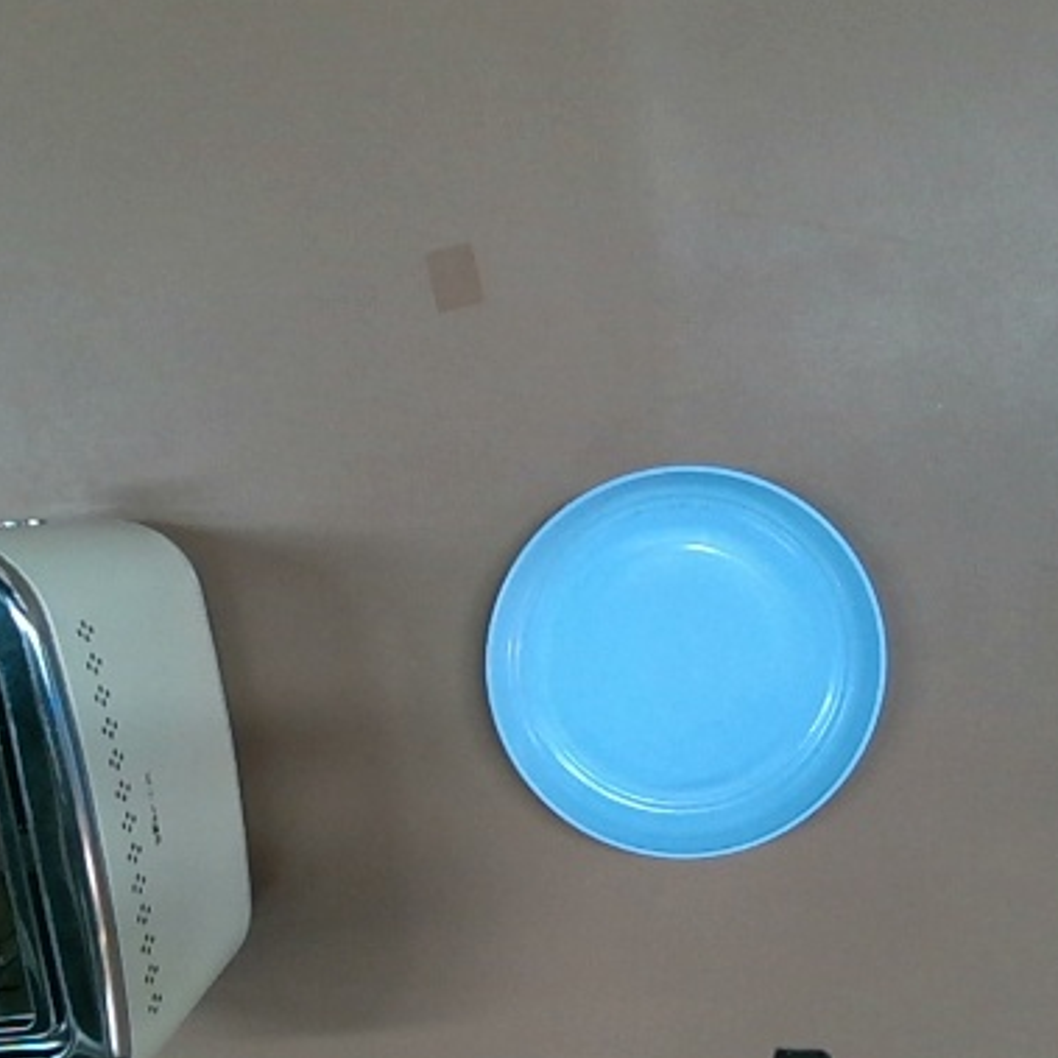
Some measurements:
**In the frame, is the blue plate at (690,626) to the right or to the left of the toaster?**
right

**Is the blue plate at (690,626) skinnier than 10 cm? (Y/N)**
N

